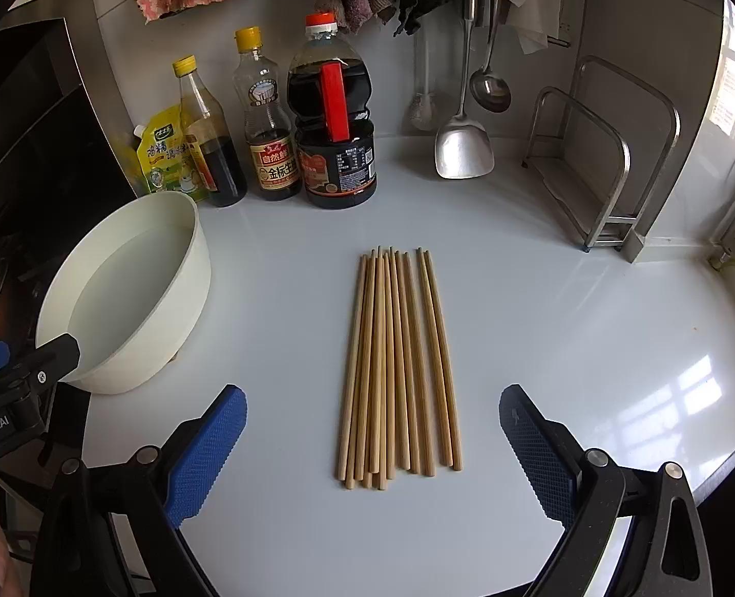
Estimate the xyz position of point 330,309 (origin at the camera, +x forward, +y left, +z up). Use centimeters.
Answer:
(32.3, 3.8, -1.1)

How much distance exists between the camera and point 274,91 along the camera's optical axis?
321 millimetres

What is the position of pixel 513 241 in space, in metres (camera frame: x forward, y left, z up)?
(0.369, -0.186, 0.074)

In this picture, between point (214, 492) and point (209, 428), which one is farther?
point (214, 492)

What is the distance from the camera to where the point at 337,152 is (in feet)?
1.135

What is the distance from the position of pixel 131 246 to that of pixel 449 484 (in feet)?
1.699

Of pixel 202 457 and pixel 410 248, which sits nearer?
pixel 202 457

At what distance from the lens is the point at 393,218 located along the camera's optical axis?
402 mm

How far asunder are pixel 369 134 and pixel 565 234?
0.298m

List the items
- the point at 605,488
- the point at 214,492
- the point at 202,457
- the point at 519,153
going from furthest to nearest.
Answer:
the point at 519,153 > the point at 214,492 > the point at 202,457 > the point at 605,488

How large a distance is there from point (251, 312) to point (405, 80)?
1.303 ft

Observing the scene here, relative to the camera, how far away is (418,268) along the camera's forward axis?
1.147ft

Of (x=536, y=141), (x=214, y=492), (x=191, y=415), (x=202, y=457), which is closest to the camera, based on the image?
(x=202, y=457)

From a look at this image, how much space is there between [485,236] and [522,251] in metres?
0.051

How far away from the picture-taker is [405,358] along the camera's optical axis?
282 millimetres

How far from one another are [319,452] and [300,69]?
38.8cm

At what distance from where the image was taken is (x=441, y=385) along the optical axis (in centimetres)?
26.3

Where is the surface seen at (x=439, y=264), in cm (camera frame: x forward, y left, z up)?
(35.2, -8.1, 3.9)

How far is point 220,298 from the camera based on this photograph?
0.341m

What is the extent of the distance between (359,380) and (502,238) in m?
0.254

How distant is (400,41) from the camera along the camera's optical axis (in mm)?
342

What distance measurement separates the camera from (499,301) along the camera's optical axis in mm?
316

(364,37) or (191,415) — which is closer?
(191,415)
